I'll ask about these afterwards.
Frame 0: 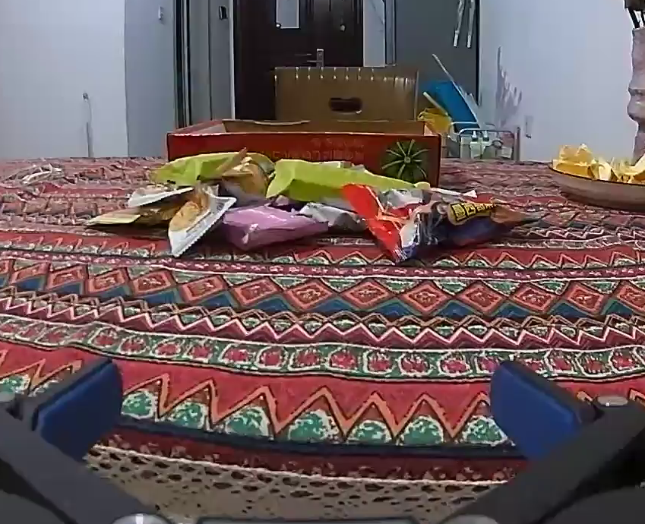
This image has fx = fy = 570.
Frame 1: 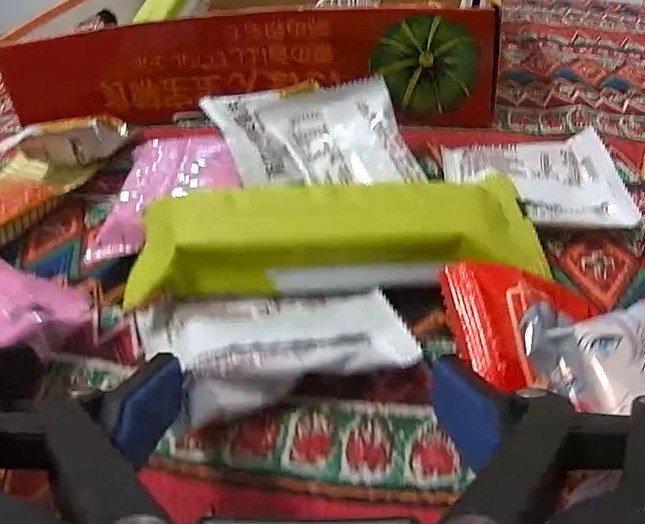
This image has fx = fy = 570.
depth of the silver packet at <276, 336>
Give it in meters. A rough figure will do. The image puts the silver packet at <276, 336> at a depth of 0.17 metres.
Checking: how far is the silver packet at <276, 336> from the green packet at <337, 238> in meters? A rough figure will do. The distance separating the silver packet at <276, 336> and the green packet at <337, 238> is roughly 0.04 metres.
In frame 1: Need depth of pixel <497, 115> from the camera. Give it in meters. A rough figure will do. Pixel <497, 115> is at a depth of 0.31 metres.
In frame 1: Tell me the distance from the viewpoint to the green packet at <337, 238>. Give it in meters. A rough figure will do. The green packet at <337, 238> has a depth from the camera of 0.18 metres.
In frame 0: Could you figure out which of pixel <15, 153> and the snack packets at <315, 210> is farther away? From the camera's viewpoint, the farther of pixel <15, 153> and the snack packets at <315, 210> is pixel <15, 153>.
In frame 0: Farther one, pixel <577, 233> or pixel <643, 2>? Of pixel <577, 233> and pixel <643, 2>, the one with the larger depth is pixel <643, 2>.
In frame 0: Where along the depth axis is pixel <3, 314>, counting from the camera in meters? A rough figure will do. The camera's distance to pixel <3, 314> comes out to 0.31 metres.
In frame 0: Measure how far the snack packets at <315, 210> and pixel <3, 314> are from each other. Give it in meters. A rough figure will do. The 3D distance between the snack packets at <315, 210> and pixel <3, 314> comes to 0.26 metres.
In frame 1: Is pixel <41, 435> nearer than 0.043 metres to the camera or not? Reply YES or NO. NO
